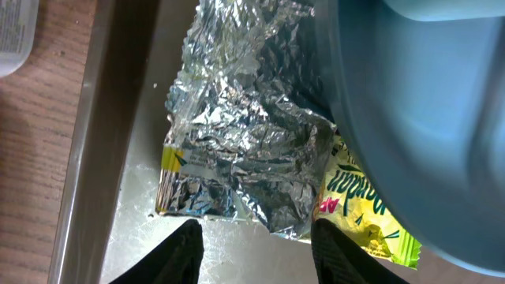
the on-screen vertical direction for getting the silvery foil scrap to the yellow-green snack wrapper is down
In the frame, the yellow-green snack wrapper relative to the silvery foil scrap is on the right.
